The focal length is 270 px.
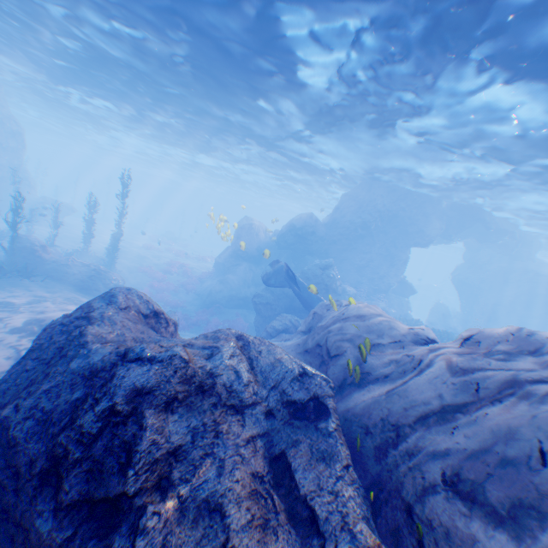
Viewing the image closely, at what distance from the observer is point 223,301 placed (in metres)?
22.8

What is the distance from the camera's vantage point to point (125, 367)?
3.48 meters

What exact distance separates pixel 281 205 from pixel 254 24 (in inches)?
2049

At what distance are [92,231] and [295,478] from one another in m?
25.3

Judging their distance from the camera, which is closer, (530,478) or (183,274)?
(530,478)

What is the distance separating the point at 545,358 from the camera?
157 inches

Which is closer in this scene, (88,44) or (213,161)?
(88,44)

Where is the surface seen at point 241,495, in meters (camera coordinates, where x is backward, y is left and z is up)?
(-3.22, 0.38, -2.60)

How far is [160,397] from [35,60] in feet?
85.7

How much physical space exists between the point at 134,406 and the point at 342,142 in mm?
18945

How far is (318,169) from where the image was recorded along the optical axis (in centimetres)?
2583

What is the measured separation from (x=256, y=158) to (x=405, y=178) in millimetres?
14314

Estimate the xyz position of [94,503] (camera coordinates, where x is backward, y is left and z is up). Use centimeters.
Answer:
(-285, 186, -239)

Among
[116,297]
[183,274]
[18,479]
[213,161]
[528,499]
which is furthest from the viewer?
[213,161]

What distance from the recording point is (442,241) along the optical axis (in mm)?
30219

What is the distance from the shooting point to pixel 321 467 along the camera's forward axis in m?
3.81

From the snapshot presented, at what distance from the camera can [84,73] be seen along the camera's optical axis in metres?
18.2

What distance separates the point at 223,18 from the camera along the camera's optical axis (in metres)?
9.89

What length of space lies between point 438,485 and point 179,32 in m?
16.0

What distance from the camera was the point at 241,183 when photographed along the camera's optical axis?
153 ft

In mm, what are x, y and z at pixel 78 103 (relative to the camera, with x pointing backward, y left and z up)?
(-25484, 18197, 15888)

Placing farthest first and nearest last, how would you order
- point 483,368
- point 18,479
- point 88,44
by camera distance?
point 88,44 > point 483,368 > point 18,479

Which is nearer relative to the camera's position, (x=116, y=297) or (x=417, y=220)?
(x=116, y=297)
